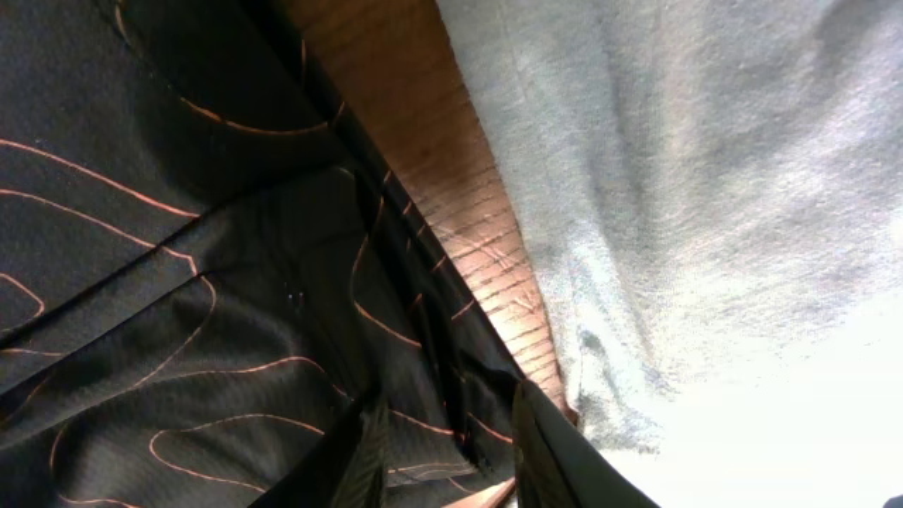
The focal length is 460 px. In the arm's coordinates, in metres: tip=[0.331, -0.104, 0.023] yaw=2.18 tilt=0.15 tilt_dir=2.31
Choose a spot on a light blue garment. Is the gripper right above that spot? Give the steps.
Light blue garment: at (692, 119)
Where the gripper would land: (433, 349)
Error right in the picture ≈ 0.052 m
Error up in the picture ≈ 0.059 m
Picture right, in the arm's axes = (cos(yaw), sin(yaw)) = (cos(2.18), sin(2.18)) = (-0.572, 0.820)
Picture up, in the arm's axes = (-sin(yaw), cos(yaw)) = (-0.820, -0.572)
Move = error right · picture right + error up · picture up = 0.052 · (-0.572, 0.820) + 0.059 · (-0.820, -0.572) = (-0.078, 0.009) m
Target = tip + move = (0.331, -0.104) + (-0.078, 0.009) = (0.253, -0.095) m
Length of the move = √((-0.078)² + 0.009²) = 0.079 m
Lined up (within 0.02 m)? 0.079 ≥ 0.02, so no
